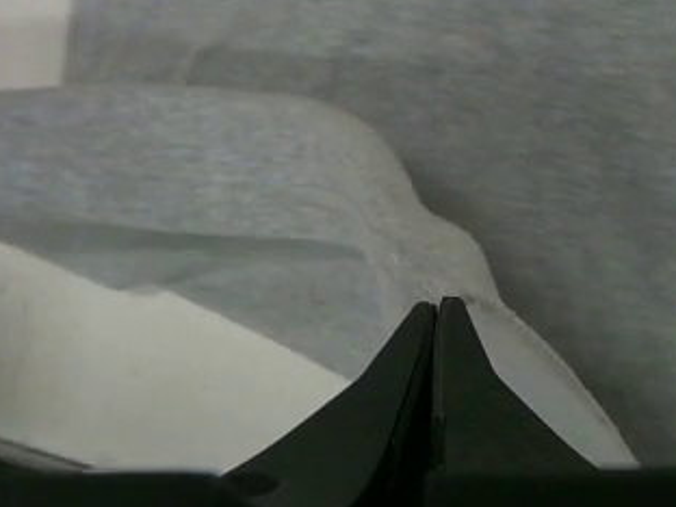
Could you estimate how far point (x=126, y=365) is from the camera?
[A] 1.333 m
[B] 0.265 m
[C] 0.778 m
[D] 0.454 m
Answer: D
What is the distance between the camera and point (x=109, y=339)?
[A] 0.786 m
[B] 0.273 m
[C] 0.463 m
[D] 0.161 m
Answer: C
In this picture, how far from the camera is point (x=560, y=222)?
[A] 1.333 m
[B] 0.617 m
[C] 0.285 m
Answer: C
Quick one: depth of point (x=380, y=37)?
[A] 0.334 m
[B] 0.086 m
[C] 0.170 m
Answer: A
